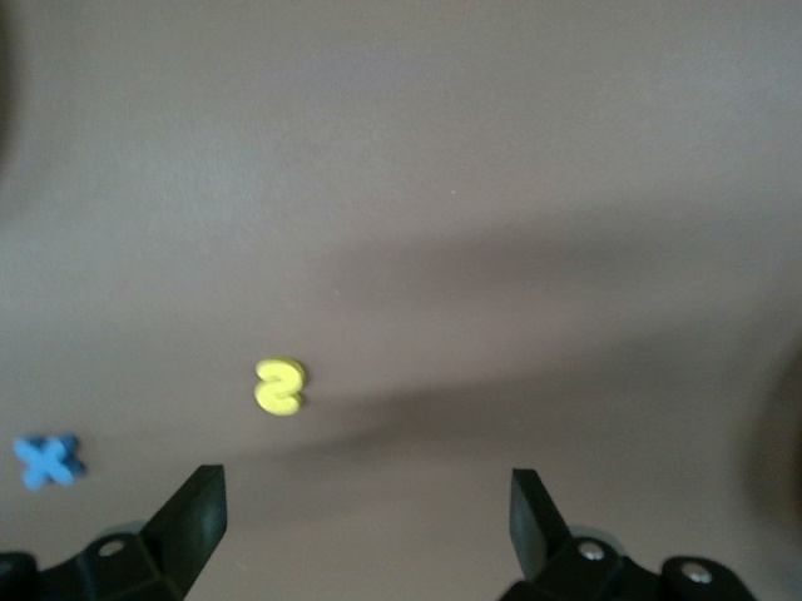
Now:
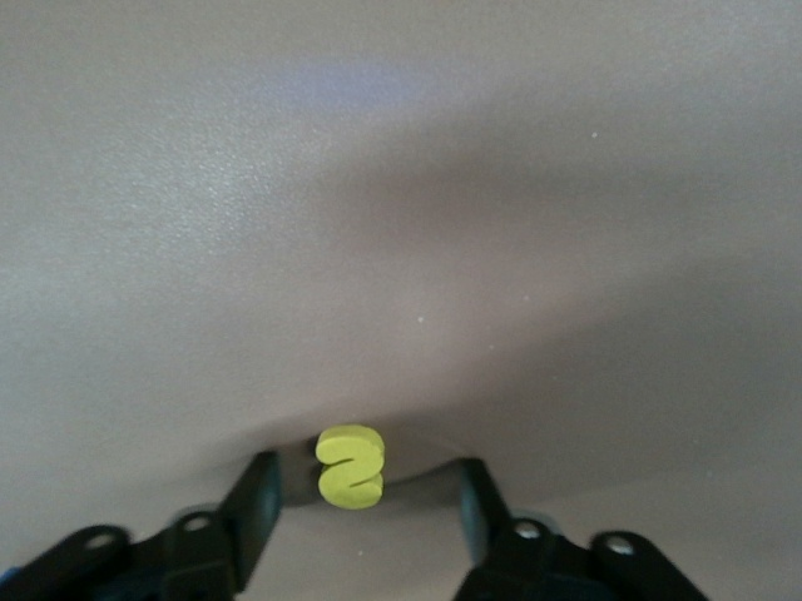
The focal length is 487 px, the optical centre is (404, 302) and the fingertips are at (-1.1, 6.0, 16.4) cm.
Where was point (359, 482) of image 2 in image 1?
[285, 396]
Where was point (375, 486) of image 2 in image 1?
[296, 400]
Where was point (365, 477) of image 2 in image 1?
[289, 393]
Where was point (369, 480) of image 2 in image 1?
[292, 395]
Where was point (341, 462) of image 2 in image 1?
[273, 381]
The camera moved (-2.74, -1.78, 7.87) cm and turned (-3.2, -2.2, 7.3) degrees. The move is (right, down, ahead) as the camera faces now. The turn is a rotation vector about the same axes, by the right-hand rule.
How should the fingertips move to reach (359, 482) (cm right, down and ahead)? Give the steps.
Same point in image 1: (285, 396)
Lens distortion: small
With the camera's turn undone = (285, 396) rotated by (3.2, 2.2, -7.3) degrees = (317, 380)
Parallax in y = 380 - 482 = -102 px
Pixels from centre = 380 - 302 = 78 px
Depth = (focal length · move down - pixels from centre · move ahead) / parallax = (487 · (-1.78) - 78 · 7.87) / (-102) = (-866.86 - 613.86) / (-102) = -1480.72 / (-102) = 14.5 cm
Right of the camera = (x - centre x) · depth / focal length = (359 - 404) · 14.5 / 487 = -1.3 cm
Down from the camera = (y - centre y) · depth / focal length = (482 - 302) · 14.5 / 487 = 5.4 cm
Offset = (right, down, depth) - fingertips = (-1.3, 5.4, 14.5) - (-1.1, 6.0, 16.4) = (-0.2, -0.6, -1.9) cm
Between the fingers? yes
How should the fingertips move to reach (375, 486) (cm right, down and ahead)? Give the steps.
Same point in image 1: (296, 400)
Lens distortion: small
With the camera's turn undone = (296, 400) rotated by (3.2, 2.2, -7.3) degrees = (328, 383)
Parallax in y = 383 - 486 = -103 px
Pixels from centre = 383 - 302 = 81 px
Depth = (focal length · move down - pixels from centre · move ahead) / parallax = (487 · (-1.78) - 81 · 7.87) / (-103) = (-866.86 - 637.47) / (-103) = -1504.33 / (-103) = 14.6 cm
Right of the camera = (x - centre x) · depth / focal length = (375 - 404) · 14.6 / 487 = -0.9 cm
Down from the camera = (y - centre y) · depth / focal length = (486 - 302) · 14.6 / 487 = 5.5 cm
Offset = (right, down, depth) - fingertips = (-0.9, 5.5, 14.6) - (-1.1, 6.0, 16.4) = (0.2, -0.5, -1.8) cm
Between the fingers? yes
